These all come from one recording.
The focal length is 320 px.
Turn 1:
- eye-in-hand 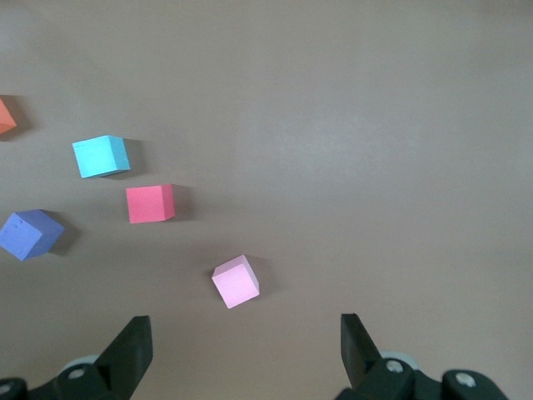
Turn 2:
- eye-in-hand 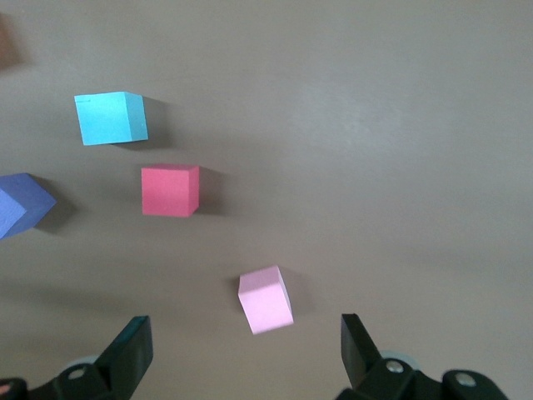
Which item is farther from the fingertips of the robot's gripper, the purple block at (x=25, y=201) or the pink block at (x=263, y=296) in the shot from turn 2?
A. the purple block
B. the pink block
A

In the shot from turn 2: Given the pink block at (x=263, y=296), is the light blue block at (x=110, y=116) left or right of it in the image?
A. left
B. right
A

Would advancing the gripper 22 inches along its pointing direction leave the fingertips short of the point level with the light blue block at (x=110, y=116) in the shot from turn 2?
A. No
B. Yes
A

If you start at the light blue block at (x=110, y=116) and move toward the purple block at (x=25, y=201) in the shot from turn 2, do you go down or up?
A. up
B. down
B

